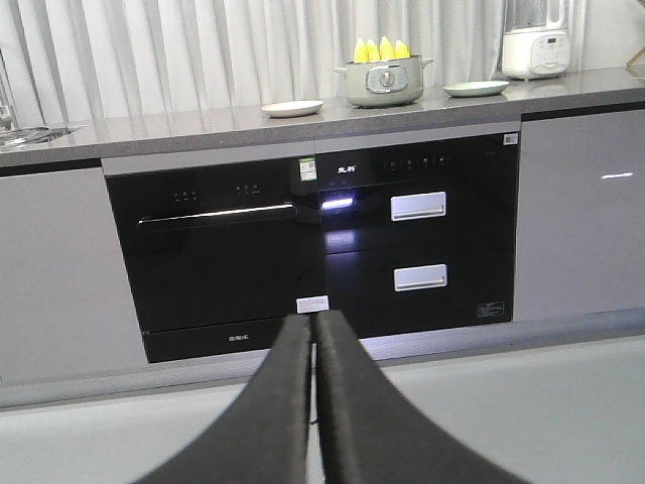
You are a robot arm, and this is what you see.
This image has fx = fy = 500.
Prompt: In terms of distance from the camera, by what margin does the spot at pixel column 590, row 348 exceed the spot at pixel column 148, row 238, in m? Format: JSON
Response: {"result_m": 0.28}

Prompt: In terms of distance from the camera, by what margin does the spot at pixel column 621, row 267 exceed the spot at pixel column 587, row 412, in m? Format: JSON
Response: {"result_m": 0.28}

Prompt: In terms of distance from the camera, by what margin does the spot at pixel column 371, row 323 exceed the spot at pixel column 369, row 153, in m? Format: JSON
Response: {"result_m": 0.23}

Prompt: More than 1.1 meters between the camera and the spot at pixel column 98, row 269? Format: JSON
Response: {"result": true}

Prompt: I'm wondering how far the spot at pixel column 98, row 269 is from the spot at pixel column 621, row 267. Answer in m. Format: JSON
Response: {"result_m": 1.63}

